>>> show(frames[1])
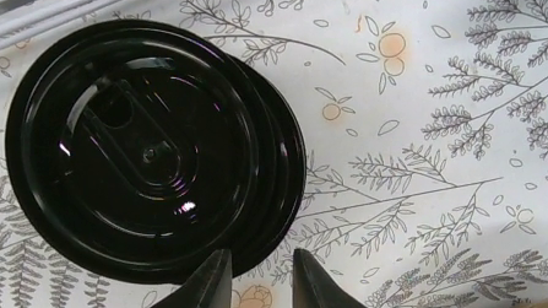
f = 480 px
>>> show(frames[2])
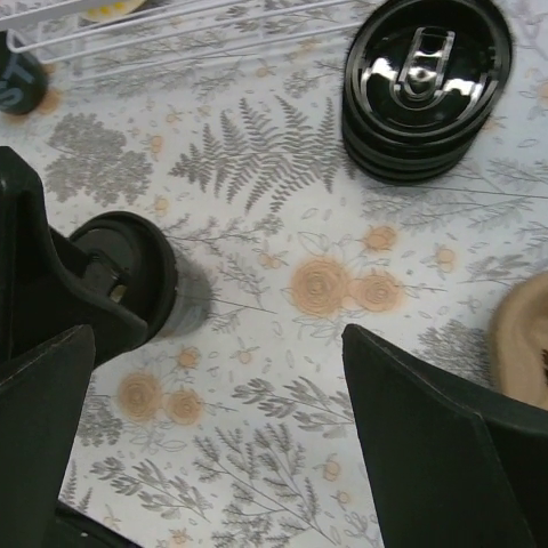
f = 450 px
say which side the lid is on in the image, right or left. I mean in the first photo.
left
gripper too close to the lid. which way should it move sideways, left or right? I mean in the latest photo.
left
